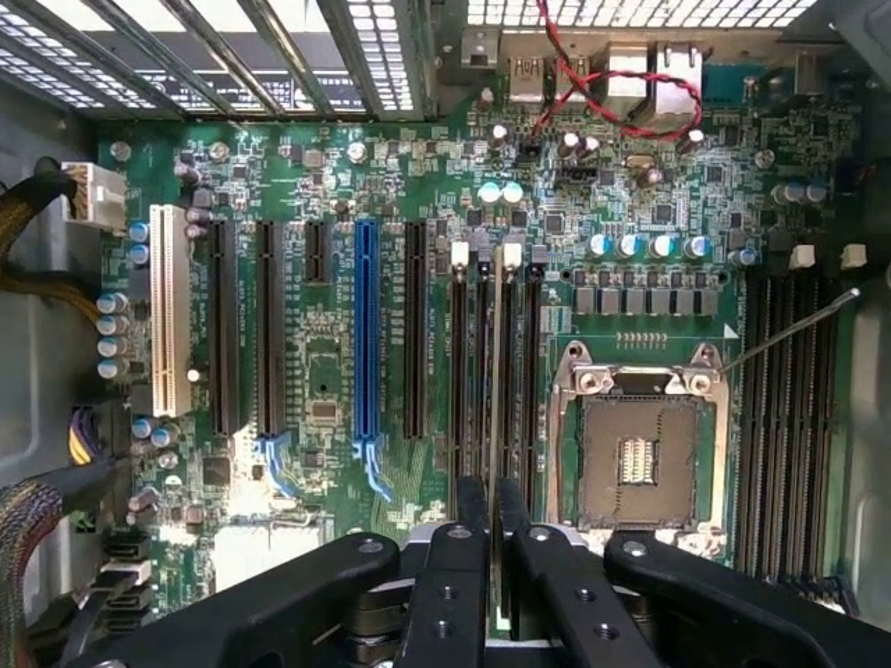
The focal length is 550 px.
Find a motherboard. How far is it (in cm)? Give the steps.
Location: (372, 313)
Opposite edges: (100, 367), (746, 310)
Size in pixels = sqrt((746 - 100)^2 + (367 - 310)^2) = 649 px
True size ≈ 27.5 cm
Depth = focal length * true size / size in pixels = 550 * 27.5 / 649 = 23.3 cm
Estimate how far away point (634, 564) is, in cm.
9.9
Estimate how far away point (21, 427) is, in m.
0.203
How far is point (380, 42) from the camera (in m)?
0.162
